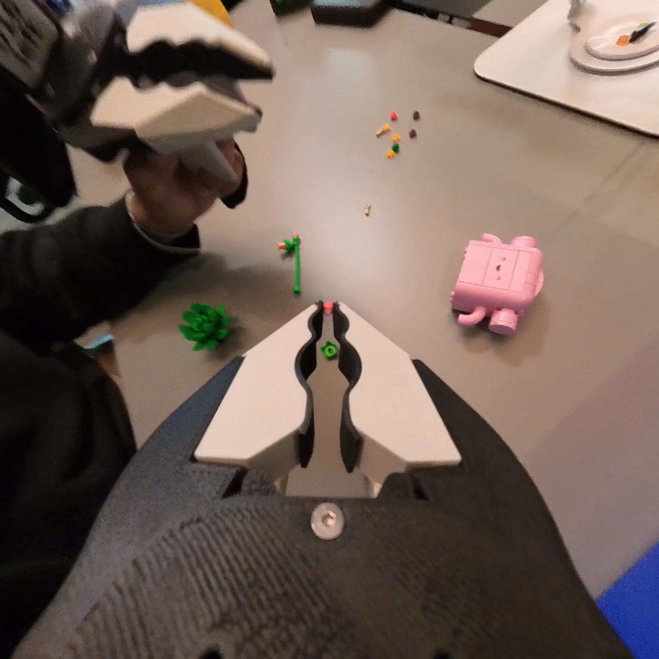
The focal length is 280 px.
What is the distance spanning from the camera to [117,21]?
0.496 feet

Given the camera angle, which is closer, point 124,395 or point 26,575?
point 26,575

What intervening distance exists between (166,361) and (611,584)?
36.8 cm

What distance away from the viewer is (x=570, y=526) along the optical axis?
0.160 meters

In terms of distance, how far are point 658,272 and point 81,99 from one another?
0.378 meters

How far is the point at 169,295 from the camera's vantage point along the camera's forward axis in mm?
331

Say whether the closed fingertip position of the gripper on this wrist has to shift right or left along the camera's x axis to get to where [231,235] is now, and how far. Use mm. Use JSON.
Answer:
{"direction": "left", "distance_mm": 119}

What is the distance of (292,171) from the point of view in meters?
0.348

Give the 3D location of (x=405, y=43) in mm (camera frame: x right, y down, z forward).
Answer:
(103, -388, 375)

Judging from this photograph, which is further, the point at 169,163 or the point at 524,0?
the point at 524,0

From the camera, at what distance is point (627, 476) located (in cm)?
16.0

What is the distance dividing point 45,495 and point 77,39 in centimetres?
31.3

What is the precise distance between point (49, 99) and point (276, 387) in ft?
0.752

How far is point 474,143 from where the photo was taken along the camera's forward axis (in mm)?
280

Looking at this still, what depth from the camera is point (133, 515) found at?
0.054 meters

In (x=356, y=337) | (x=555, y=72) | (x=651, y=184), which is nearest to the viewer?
(x=356, y=337)

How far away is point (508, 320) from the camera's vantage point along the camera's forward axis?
186mm

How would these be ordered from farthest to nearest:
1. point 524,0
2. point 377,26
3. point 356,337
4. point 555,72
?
point 377,26, point 524,0, point 555,72, point 356,337

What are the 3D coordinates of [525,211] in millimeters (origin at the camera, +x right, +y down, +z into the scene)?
(169, -102, 238)

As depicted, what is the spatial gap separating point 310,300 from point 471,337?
0.474 ft

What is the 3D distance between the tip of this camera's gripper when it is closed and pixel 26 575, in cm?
28.2

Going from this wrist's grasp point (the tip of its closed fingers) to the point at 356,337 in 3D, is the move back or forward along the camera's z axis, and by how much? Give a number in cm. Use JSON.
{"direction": "back", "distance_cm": 4.7}

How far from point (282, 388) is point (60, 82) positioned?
22.9cm

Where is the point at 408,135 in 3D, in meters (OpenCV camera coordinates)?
(0.090, -0.220, 0.312)

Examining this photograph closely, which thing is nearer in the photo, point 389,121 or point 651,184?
point 651,184

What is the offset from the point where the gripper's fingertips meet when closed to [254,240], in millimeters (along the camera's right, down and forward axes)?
(-88, -90, 170)

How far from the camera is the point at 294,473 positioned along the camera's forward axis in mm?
214
